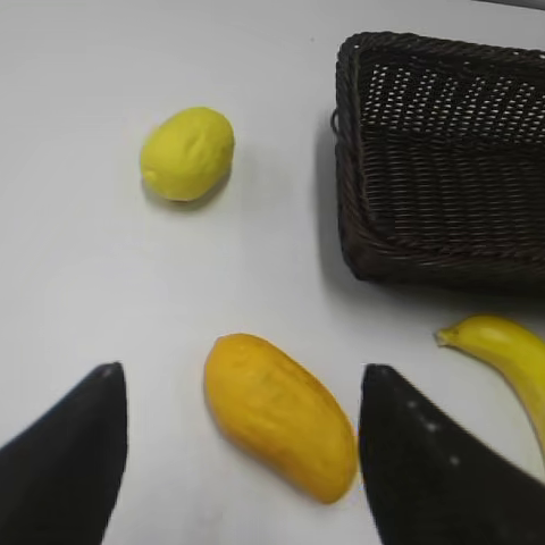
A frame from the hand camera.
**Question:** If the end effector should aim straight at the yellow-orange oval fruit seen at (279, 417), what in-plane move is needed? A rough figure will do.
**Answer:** right 2 cm and down 14 cm

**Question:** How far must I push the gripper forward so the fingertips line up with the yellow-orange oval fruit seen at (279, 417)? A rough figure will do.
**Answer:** ~18 cm

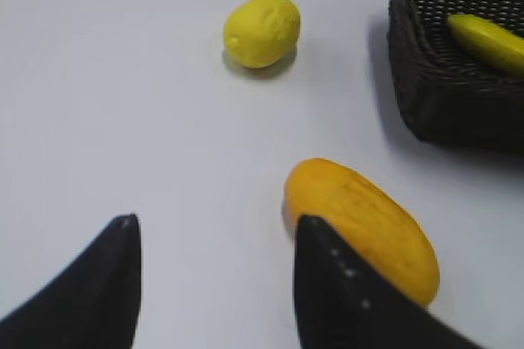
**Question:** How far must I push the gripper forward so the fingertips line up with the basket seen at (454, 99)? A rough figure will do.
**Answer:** ~26 cm

